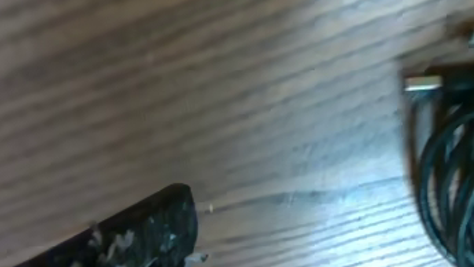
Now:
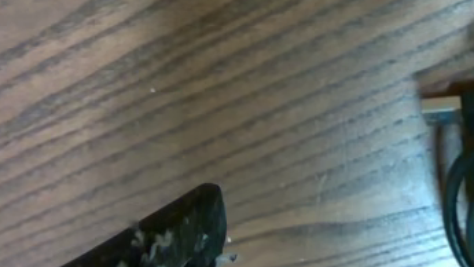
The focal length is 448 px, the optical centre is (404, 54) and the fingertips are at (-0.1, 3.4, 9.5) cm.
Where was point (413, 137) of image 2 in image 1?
[392, 113]
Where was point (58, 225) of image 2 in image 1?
[29, 193]
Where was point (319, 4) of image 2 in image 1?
out of view
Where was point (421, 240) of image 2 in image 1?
[390, 207]
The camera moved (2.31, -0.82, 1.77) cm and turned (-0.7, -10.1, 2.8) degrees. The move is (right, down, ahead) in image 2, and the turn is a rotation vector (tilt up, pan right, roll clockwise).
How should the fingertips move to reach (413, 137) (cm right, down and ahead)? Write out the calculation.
Same point in image 1: (392, 113)
Lens distortion: small
With the camera's turn undone = (392, 113) rotated by (0.7, 10.1, -2.8) degrees = (474, 107)
Parallax in x = 474 - 413 = 61 px
Pixels from centre = 474 - 404 = 70 px
Depth = (focal length × move right - pixels from centre × move ahead) / parallax = (448 × 2.31 - 70 × 1.77) / 61 = (1034.88 - 123.9) / 61 = 910.98 / 61 = 14.9 cm
Right of the camera = (x - centre x) × depth / focal length = (413 - 404) × 14.9 / 448 = 0.3 cm
Down from the camera = (y - centre y) × depth / focal length = (137 - 54) × 14.9 / 448 = 2.8 cm
Offset = (right, down, depth) - fingertips = (0.3, 2.8, 14.9) - (-0.1, 3.4, 9.5) = (0.4, -0.6, 5.4) cm
If I closed now, would that point be between the fingertips? no
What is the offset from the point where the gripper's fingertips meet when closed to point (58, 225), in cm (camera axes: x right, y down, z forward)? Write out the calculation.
Same point in image 1: (29, 193)
Lens distortion: small
With the camera's turn undone = (29, 193) rotated by (0.7, 10.1, -2.8) degrees = (154, 186)
Parallax in x = 154 - 58 = 96 px
Pixels from centre = 154 - 404 = -250 px
Depth = (focal length × move right - pixels from centre × move ahead) / parallax = (448 × 2.31 - (-250) × 1.77) / 96 = (1034.88 - (-442.5)) / 96 = 1477.38 / 96 = 15.4 cm
Right of the camera ≈ -12.1 cm
Down from the camera ≈ 5.9 cm
Offset = (right, down, depth) - fingertips = (-12.1, 5.9, 15.4) - (-0.1, 3.4, 9.5) = (-12.0, 2.5, 5.9) cm
If I closed now, would that point be between the fingertips? no
